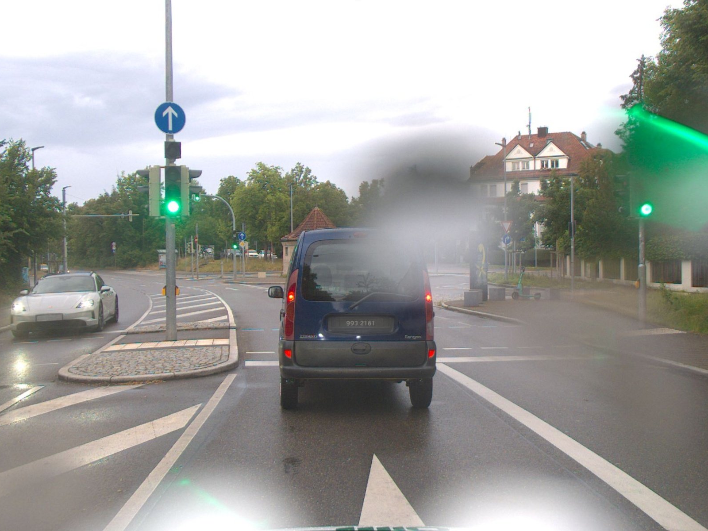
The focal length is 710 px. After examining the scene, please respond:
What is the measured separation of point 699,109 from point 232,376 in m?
11.5

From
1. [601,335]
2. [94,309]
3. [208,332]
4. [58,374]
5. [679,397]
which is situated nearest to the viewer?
[679,397]

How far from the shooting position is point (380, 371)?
6916 millimetres

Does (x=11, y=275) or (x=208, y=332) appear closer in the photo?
(x=208, y=332)

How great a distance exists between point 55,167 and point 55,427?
35307mm

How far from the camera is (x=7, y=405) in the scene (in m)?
8.11

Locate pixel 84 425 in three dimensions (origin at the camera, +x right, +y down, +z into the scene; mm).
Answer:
(-2624, 1485, 6965)

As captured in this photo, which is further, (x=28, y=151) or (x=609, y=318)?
(x=28, y=151)

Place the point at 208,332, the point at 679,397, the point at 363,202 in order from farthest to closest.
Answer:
1. the point at 363,202
2. the point at 208,332
3. the point at 679,397

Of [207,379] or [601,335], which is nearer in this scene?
[207,379]

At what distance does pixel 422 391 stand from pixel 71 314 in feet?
37.6

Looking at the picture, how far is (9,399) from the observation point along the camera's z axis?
850 centimetres

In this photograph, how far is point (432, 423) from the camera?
6.84 meters

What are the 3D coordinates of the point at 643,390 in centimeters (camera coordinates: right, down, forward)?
(347, 143, 857)

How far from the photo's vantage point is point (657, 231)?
126ft

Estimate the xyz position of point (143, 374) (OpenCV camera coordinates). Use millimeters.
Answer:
(-2772, 1369, 9406)

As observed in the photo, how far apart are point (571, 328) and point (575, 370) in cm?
604

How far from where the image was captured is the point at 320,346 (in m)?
6.96

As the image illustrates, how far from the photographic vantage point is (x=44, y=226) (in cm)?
3746

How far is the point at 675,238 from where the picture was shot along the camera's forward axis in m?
37.1

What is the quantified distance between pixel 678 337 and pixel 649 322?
2529 millimetres

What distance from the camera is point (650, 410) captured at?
737 cm

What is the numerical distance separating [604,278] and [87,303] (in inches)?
1424
